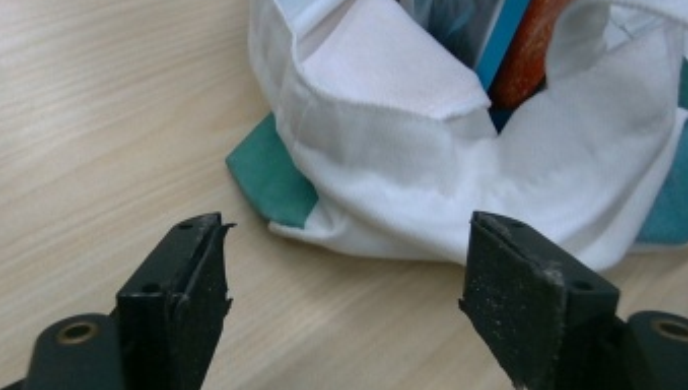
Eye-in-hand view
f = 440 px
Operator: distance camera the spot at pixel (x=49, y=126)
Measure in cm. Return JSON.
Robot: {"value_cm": 19.0}
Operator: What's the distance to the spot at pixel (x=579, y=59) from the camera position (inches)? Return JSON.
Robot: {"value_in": 5.9}
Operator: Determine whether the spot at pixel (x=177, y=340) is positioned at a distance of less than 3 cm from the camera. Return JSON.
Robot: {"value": false}
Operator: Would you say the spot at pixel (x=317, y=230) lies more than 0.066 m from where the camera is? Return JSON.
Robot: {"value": true}
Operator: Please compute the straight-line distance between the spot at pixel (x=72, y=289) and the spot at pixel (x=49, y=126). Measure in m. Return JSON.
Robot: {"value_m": 0.087}
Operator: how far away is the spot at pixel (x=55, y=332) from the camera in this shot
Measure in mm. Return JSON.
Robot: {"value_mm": 63}
